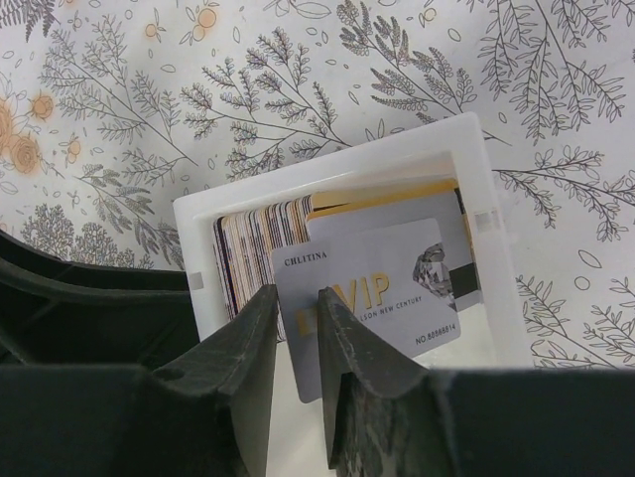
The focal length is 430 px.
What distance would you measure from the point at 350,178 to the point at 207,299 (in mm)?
75

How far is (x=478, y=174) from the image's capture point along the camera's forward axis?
0.141m

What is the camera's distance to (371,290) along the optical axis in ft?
0.494

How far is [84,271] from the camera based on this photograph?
21.1 centimetres

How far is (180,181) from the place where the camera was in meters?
0.267

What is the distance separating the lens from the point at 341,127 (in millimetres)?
232

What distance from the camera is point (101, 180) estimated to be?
28.7 cm

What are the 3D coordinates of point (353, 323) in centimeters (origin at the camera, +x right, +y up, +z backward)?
(0.9, -2.1, -10.6)

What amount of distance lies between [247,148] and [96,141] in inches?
4.64

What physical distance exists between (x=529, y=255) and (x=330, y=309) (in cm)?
13.0

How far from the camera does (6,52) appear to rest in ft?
1.032

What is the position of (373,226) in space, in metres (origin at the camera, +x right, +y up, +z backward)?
(0.020, 0.004, -0.157)

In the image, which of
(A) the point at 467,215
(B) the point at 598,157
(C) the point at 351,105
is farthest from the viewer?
(C) the point at 351,105

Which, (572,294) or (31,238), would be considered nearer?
(572,294)

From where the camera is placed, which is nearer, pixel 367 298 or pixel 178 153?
pixel 367 298

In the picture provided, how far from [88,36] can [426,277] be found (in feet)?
0.922

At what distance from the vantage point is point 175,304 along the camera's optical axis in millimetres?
178
